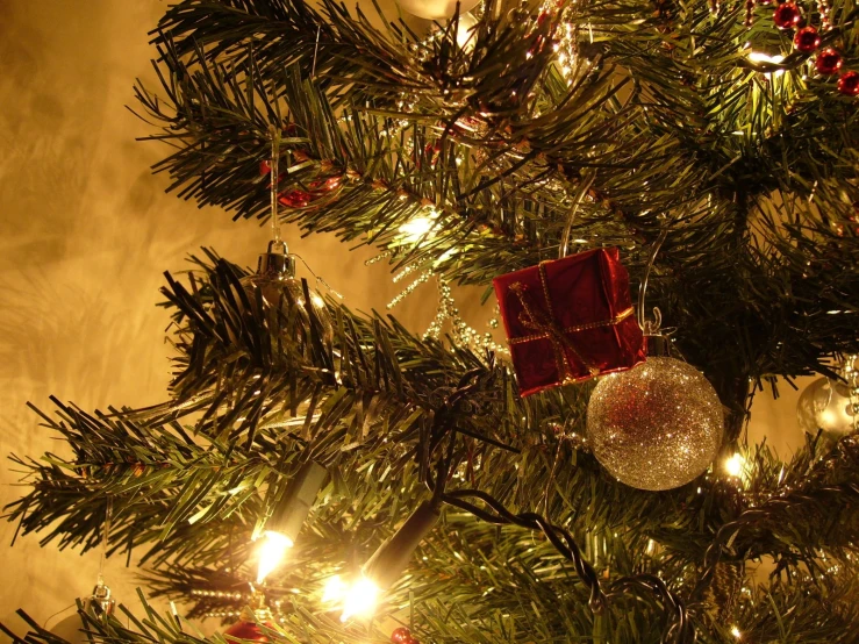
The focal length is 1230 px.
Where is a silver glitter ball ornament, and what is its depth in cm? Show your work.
Location: (655, 423)
Endpoints: (587, 430), (723, 417)
Size in the image = sqrt((723 - 587)**2 + (430 - 417)**2) = 137 px
Actual size ~ 5.4 cm
Depth = focal length * actual size / size in the image = 1230 * 5.4 / 137 = 48.5 cm
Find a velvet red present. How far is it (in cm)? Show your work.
Location: (570, 320)
Endpoints: (508, 343), (629, 298)
Size in the image = sqrt((629 - 508)**2 + (343 - 298)**2) = 129 px
Actual size ~ 4.7 cm
Depth = focal length * actual size / size in the image = 1230 * 4.7 / 129 = 44.8 cm
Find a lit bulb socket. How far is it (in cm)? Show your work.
Location: (401, 546)
Endpoints: (373, 582), (435, 503)
Size in the image = sqrt((435 - 373)**2 + (582 - 503)**2) = 100 px
Actual size ~ 3.7 cm
Depth = focal length * actual size / size in the image = 1230 * 3.7 / 100 = 45.5 cm
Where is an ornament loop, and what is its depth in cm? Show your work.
Location: (643, 291)
Endpoints: (645, 335), (663, 228)
Size in the image = sqrt((663 - 645)**2 + (335 - 228)**2) = 109 px
Actual size ~ 4.6 cm
Depth = focal length * actual size / size in the image = 1230 * 4.6 / 109 = 51.9 cm
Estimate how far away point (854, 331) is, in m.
0.533
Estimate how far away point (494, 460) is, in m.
0.507
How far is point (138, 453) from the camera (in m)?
0.480
